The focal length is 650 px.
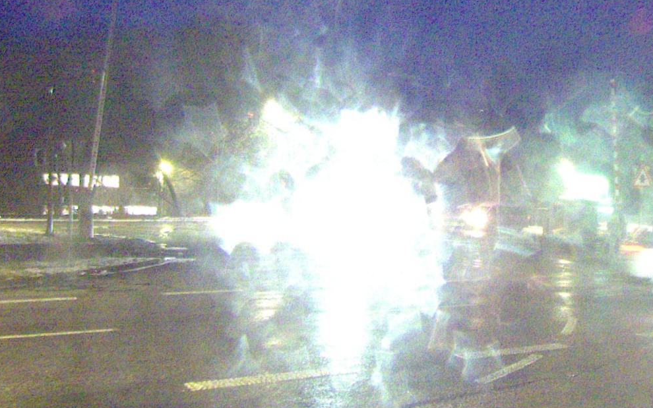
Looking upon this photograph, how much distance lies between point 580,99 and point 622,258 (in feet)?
34.4

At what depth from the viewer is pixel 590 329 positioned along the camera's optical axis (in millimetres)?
8312

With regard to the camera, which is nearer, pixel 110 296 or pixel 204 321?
pixel 204 321

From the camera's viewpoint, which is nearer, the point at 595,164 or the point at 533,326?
the point at 533,326

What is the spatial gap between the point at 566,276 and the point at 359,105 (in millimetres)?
44469

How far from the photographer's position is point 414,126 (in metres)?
61.2

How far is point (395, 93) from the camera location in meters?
62.3

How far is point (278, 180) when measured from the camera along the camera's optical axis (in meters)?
43.7

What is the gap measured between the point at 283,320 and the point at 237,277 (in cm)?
504

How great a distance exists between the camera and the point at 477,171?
226ft

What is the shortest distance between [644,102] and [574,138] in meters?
2.39

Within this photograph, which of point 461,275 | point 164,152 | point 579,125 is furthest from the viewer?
point 164,152

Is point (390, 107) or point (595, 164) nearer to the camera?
point (595, 164)

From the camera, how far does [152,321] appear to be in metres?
8.92

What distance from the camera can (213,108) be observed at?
2093 inches

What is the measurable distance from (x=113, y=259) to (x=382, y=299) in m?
8.34

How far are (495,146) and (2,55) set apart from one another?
1834 inches

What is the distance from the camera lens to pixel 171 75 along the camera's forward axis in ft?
164

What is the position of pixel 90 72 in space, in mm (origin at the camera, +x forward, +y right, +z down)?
(25676, -9121, -4885)

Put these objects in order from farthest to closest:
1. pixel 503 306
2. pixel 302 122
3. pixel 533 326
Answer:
pixel 302 122, pixel 503 306, pixel 533 326

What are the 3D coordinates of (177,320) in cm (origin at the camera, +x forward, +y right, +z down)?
(911, -206, 155)

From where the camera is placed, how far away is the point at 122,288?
12152mm

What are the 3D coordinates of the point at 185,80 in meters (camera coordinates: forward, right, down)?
(50.32, -10.78, -9.06)
